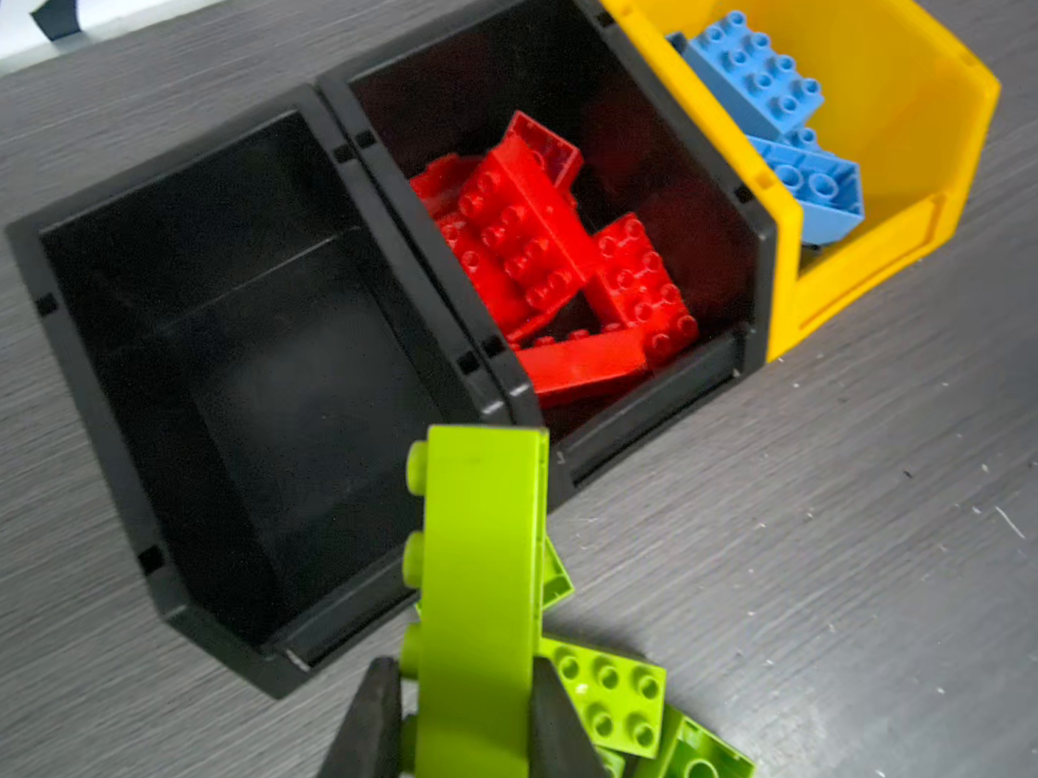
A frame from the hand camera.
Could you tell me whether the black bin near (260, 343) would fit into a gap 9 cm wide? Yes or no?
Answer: No
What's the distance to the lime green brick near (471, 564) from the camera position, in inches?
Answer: 3.2 in
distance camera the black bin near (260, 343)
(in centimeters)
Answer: 24.7 cm
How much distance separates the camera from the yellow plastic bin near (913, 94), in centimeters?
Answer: 21.6 cm
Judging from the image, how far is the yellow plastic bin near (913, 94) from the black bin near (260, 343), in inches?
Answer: 12.4 in
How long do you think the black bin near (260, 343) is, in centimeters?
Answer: 18.1 cm
